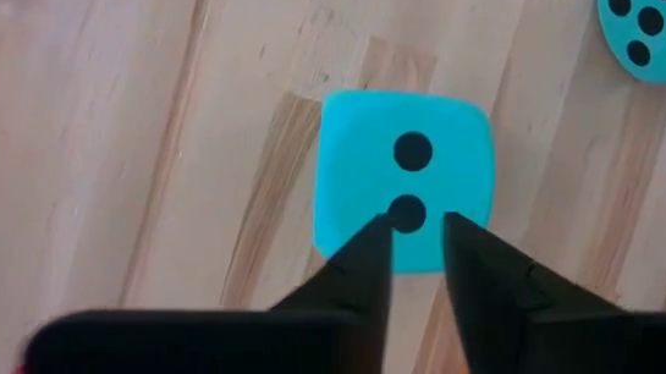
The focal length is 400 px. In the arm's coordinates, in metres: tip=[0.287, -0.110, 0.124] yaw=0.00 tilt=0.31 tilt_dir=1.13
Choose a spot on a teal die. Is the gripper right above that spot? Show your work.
Teal die: at (406, 149)
Going straight down, the gripper lands at: (389, 193)
Offset right in the image ≈ 0.008 m
Offset up in the image ≈ 0.019 m
Image right, in the arm's axes = (cos(yaw), sin(yaw)) = (cos(0.00), sin(0.00)) = (1.000, 0.000)
Image up, in the arm's axes = (-sin(yaw), cos(yaw)) = (0.000, 1.000)
Move = offset right × image right + offset up × image up = 0.008 × (1.000, 0.000) + 0.019 × (0.000, 1.000) = (0.008, 0.019) m
Target = tip + move = (0.287, -0.110) + (0.008, 0.019) = (0.295, -0.091) m
Distance to move = √(0.008² + 0.019²) = 0.021 m
Lined up (within 0.02 m)? 0.021 ≥ 0.02, so no
